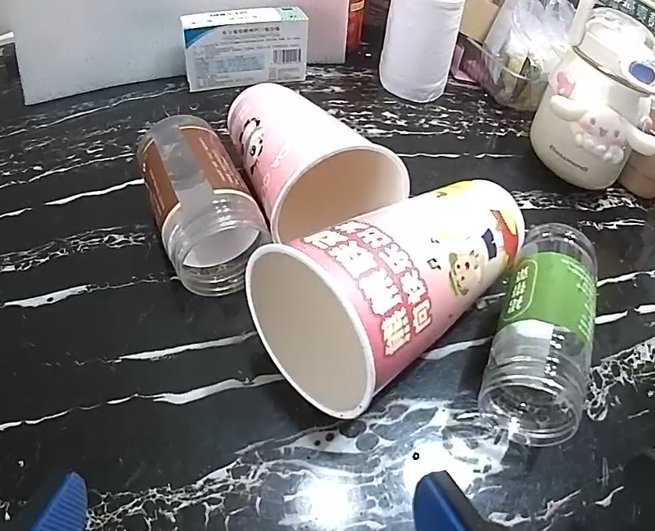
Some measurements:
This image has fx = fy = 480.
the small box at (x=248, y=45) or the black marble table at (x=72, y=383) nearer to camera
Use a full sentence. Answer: Measured from the camera, the closer of the small box at (x=248, y=45) and the black marble table at (x=72, y=383) is the black marble table.
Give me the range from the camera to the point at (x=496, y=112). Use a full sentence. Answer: In camera coordinates, the point at (x=496, y=112) has a depth of 0.490 m.
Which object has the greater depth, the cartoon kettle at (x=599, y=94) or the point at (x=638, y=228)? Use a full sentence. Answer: Given the cartoon kettle at (x=599, y=94) and the point at (x=638, y=228), the farther one from the lens is the point at (x=638, y=228).
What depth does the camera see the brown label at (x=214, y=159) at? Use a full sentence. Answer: The distance from the camera to the brown label at (x=214, y=159) is 0.281 m.
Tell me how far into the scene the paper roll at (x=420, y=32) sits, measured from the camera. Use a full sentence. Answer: In this image, the depth of the paper roll at (x=420, y=32) is roughly 0.423 m.
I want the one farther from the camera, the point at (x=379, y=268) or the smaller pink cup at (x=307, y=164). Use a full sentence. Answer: Comparing the point at (x=379, y=268) with the smaller pink cup at (x=307, y=164), the object at greater depth is the smaller pink cup at (x=307, y=164).
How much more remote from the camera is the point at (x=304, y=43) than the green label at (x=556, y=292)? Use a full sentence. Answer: The range offset of the point at (x=304, y=43) beyond the green label at (x=556, y=292) is 0.202 m.
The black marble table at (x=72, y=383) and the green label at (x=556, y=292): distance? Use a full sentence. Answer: Measured in 3D, the distance from the black marble table at (x=72, y=383) to the green label at (x=556, y=292) is 0.273 m.
